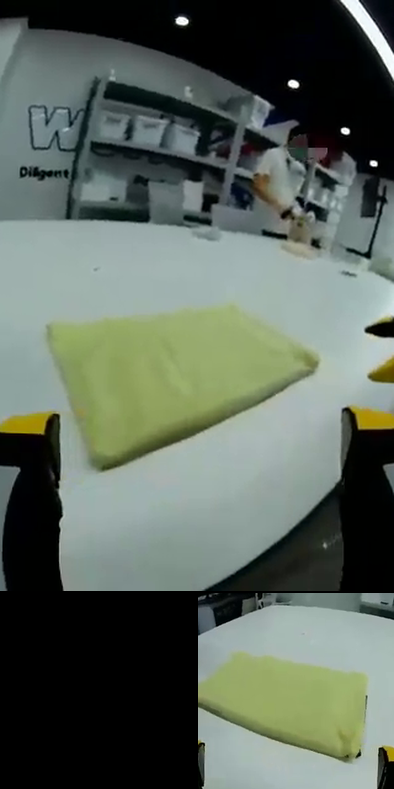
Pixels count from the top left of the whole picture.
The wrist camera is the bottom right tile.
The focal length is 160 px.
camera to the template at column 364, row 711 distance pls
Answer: roughly 0.282 meters
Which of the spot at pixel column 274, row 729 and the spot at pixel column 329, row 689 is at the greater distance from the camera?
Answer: the spot at pixel column 329, row 689
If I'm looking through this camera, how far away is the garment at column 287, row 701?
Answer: roughly 0.313 meters
